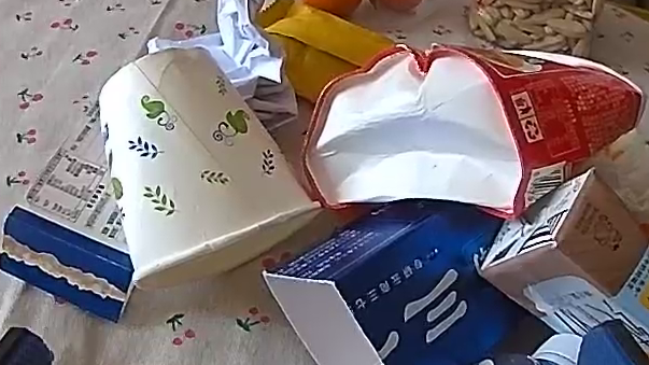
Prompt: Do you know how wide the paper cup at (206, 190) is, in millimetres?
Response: 65 millimetres

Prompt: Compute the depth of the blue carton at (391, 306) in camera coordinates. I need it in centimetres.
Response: 21.5 centimetres

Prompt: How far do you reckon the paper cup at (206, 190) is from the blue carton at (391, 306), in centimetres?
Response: 7.7 centimetres

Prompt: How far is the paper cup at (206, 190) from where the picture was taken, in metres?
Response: 0.237 metres

